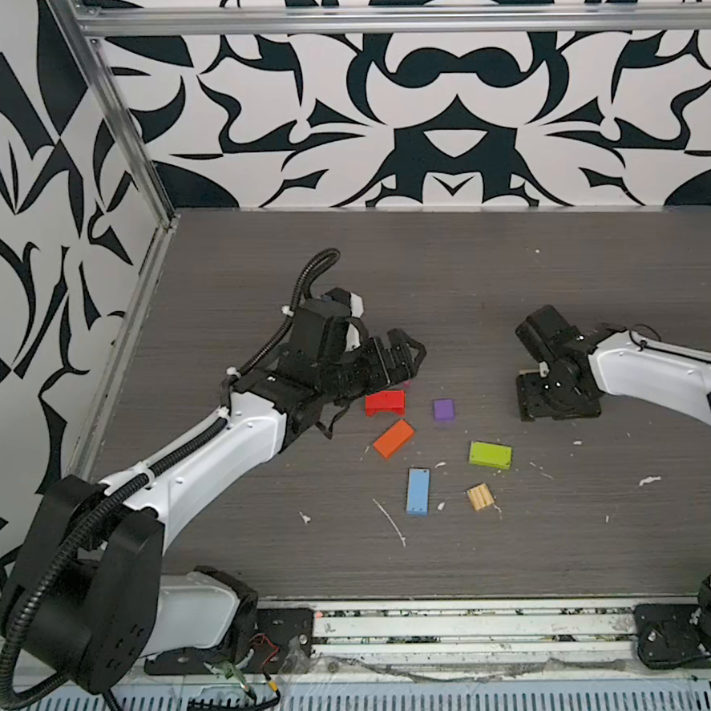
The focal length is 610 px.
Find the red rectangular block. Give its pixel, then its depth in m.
(392, 400), 0.937 m
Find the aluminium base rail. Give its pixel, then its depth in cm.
(404, 644), 76.2 cm
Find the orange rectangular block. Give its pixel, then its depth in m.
(399, 433), 0.927 m
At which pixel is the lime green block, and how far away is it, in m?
(482, 454), 0.901 m
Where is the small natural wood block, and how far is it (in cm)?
(480, 495), 86.0 cm
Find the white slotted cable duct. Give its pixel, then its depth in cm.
(636, 698), 71.9 cm
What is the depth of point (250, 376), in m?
0.636
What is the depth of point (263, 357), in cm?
68.5
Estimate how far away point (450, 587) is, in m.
0.798
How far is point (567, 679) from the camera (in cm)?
72.9
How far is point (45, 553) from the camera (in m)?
0.431
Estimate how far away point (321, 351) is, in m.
0.679
